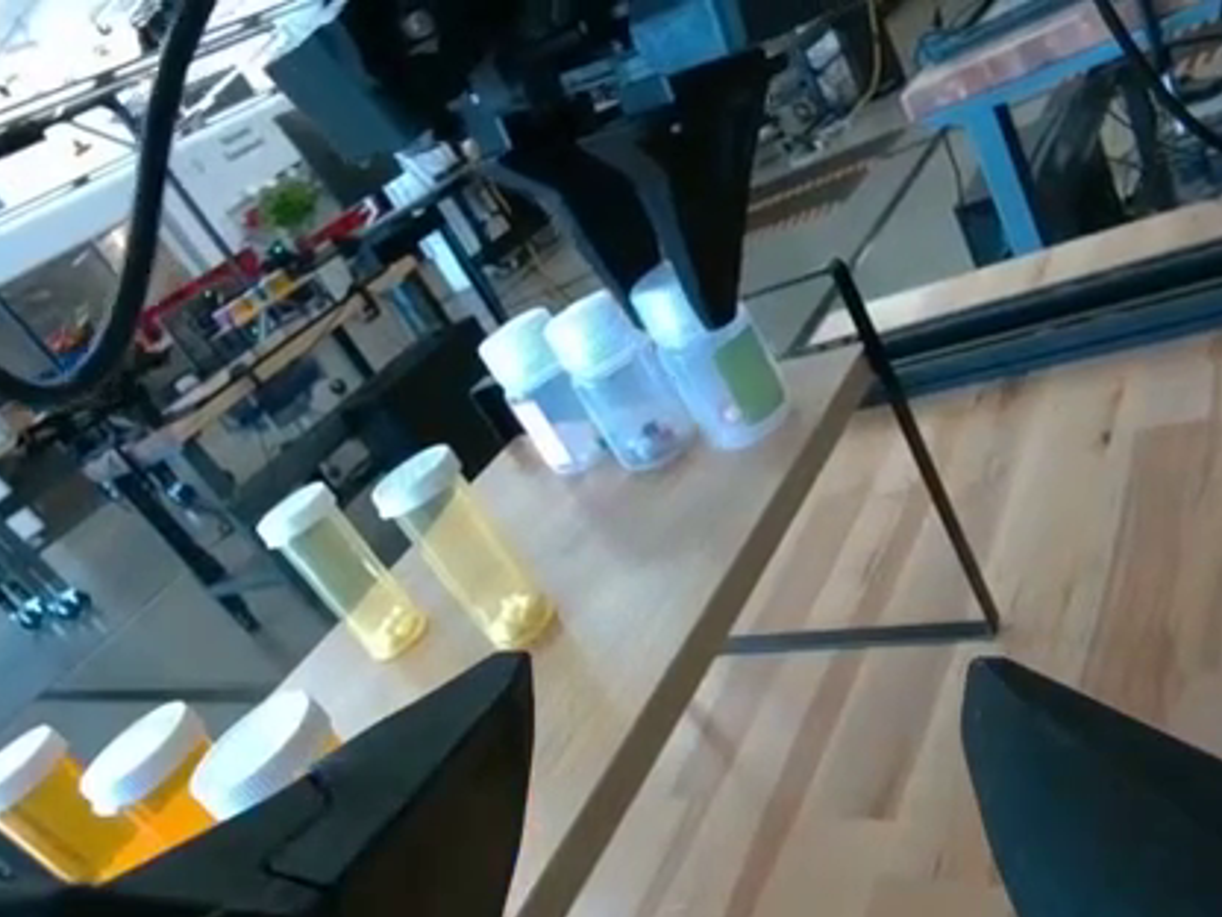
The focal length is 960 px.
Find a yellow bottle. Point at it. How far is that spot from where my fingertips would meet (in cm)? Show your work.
Where the fingertips would meet: at (769, 703), depth ≈ 11.0 cm
Yellow bottle: at (306, 530), depth ≈ 32.0 cm
Ahead = object depth − fingertip depth = 32.0 − 11.0 = 21.0 cm
Right of the fingertips ≈ -13.6 cm
Down from the fingertips ≈ -2.1 cm
Straight-line distance = √(ahead² + right² + down²) = √(21.0² + (-13.6)² + (-2.1)²) = 25.1 cm
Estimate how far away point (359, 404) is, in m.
3.356
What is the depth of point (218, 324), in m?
3.598
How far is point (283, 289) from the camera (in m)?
3.676
